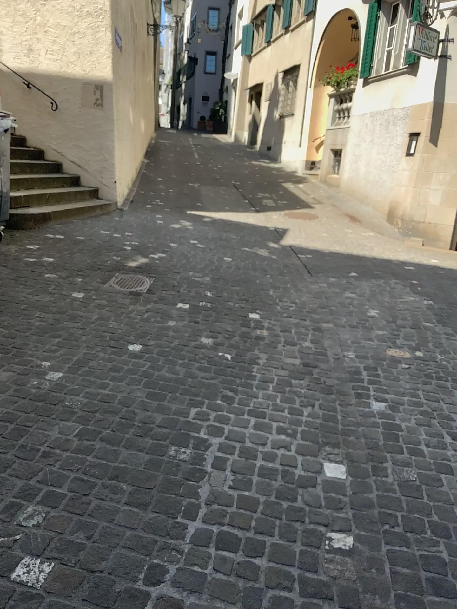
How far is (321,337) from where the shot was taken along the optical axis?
3.83 m

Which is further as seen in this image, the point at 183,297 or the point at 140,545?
the point at 183,297

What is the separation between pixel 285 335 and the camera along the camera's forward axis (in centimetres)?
380

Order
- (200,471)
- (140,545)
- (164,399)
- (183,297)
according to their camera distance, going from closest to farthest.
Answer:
(140,545) < (200,471) < (164,399) < (183,297)

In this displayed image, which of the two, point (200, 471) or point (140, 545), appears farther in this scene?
point (200, 471)

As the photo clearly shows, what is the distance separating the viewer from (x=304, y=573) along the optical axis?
1700mm

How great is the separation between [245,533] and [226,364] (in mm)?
1419

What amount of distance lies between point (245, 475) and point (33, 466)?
0.87 meters

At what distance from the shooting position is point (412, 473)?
90.0 inches

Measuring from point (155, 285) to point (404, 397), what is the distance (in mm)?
2422

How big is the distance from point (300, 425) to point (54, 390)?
4.18 ft

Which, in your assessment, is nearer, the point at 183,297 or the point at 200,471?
the point at 200,471

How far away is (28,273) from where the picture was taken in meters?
4.50

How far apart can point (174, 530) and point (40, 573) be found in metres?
0.45

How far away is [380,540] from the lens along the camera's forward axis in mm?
1883

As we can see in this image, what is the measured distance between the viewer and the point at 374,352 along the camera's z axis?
364cm

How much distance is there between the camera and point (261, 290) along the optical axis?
15.9ft

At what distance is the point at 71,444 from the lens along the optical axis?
2213mm

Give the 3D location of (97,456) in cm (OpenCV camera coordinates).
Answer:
(-56, 65, 216)

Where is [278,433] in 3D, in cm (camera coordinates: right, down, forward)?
(24, 64, 249)

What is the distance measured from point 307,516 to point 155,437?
30.5 inches

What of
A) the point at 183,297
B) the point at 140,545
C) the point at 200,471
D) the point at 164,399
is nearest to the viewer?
the point at 140,545

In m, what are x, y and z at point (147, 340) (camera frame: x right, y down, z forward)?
(-0.54, 0.25, 3.38)
